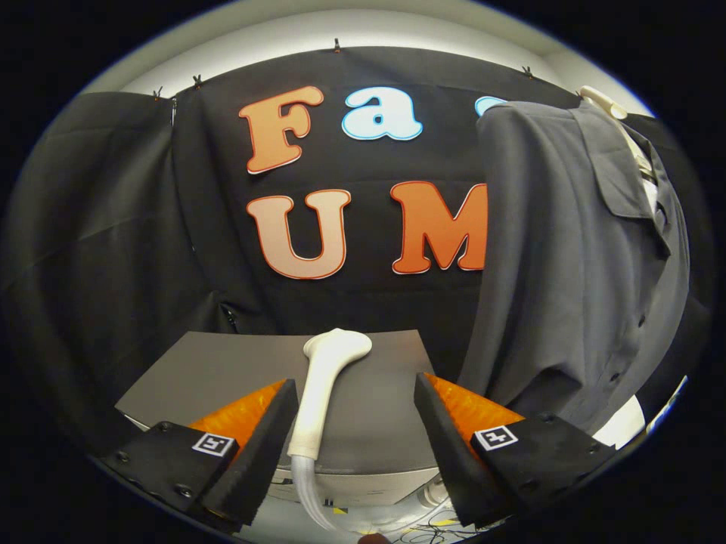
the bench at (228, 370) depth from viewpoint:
35.3 cm
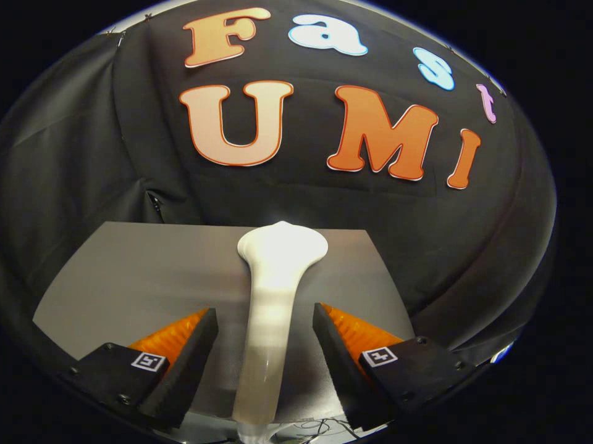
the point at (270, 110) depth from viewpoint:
51.0 cm
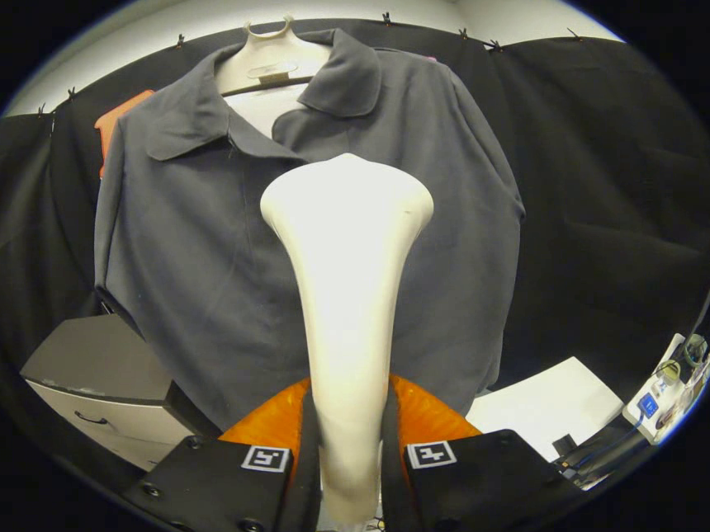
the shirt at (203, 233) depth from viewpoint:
22.0 cm
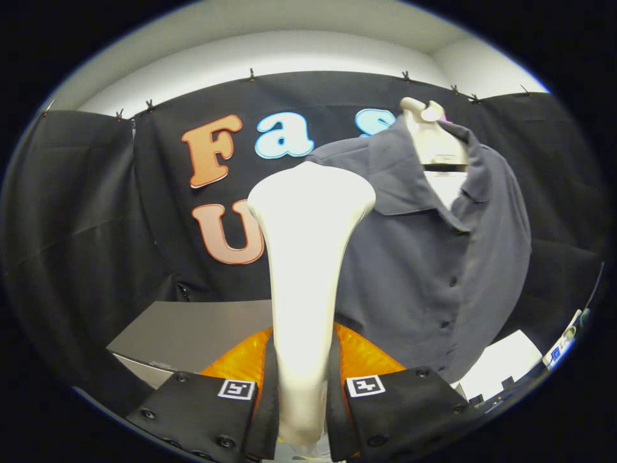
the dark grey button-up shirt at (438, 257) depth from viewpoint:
26.9 cm
